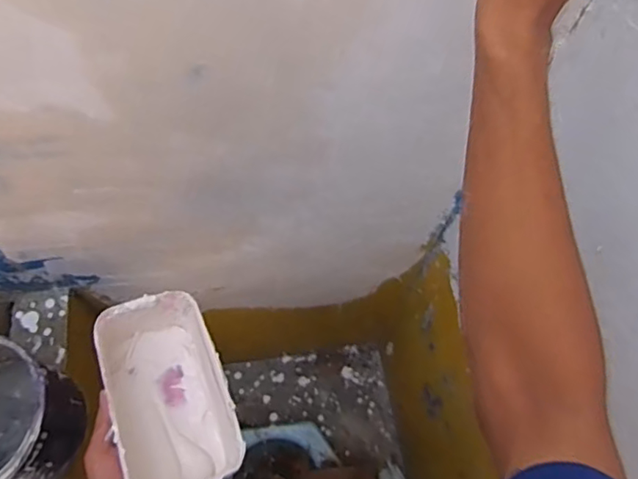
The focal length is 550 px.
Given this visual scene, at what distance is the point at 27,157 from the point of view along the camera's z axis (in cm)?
56.5

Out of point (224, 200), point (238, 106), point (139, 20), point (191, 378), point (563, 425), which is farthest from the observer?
point (224, 200)

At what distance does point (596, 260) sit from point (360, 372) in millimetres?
1181

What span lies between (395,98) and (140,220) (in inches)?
14.84

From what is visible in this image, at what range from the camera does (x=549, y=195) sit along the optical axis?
34.2 centimetres

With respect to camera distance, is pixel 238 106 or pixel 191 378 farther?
pixel 191 378

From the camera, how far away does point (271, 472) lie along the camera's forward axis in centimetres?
163.4

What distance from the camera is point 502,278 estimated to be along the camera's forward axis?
13.84 inches

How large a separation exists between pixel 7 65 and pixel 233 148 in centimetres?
25.0

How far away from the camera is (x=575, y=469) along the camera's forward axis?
306 mm

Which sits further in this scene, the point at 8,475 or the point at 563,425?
the point at 8,475

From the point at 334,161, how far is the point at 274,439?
1104 millimetres

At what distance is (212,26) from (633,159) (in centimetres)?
36.4

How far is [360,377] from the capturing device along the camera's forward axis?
1.67 m

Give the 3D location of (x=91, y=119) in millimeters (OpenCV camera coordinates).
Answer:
(-222, -116, 508)

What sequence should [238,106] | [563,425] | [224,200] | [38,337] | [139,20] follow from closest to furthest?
[563,425], [139,20], [238,106], [224,200], [38,337]

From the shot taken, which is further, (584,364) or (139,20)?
(139,20)

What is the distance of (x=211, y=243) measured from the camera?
33.60 inches

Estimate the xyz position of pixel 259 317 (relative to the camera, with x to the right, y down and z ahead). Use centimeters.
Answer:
(-18.2, 22.1, 165.3)

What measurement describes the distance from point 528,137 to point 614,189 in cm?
23.0

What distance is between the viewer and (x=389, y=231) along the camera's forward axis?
0.89 metres

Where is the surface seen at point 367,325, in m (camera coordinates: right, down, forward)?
(0.133, 0.246, 1.702)

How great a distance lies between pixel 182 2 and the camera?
403mm
